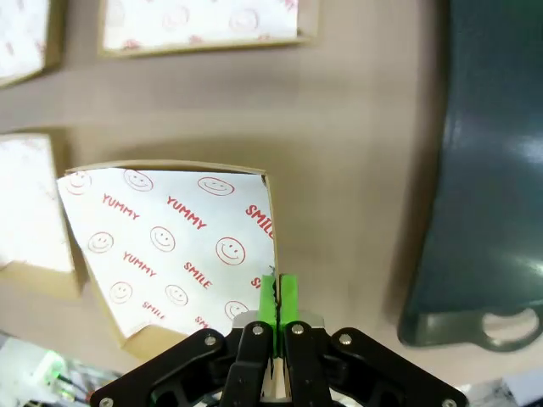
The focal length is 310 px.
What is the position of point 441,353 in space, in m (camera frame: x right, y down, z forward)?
(0.167, 0.144, 0.256)

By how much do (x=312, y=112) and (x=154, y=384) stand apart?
0.17 metres

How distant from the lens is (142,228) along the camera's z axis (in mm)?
154

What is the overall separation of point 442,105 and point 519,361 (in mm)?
340

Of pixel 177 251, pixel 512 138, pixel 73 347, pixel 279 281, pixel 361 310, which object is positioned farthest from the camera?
pixel 73 347

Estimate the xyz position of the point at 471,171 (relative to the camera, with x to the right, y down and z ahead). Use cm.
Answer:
(14.0, -2.8, 18.9)

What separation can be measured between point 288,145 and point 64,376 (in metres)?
0.67

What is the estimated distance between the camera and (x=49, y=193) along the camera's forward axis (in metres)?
0.22

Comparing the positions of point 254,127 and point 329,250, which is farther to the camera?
point 329,250

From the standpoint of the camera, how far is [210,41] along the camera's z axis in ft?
0.55

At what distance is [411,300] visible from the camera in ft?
0.75

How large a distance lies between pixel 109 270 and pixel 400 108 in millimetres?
213

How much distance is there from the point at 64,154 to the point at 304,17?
0.667ft

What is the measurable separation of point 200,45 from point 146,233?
4.63 inches

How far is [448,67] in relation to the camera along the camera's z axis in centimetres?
16.8

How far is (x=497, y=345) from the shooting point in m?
0.21

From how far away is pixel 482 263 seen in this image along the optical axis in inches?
8.48

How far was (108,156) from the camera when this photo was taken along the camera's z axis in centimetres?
20.3

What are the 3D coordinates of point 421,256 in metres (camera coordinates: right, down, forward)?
(0.111, 0.035, 0.216)

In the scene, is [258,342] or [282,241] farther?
[282,241]

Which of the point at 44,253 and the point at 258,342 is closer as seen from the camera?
the point at 258,342

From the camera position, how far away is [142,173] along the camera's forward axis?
140mm

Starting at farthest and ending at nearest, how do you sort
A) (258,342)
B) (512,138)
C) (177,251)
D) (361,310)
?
(361,310)
(512,138)
(177,251)
(258,342)
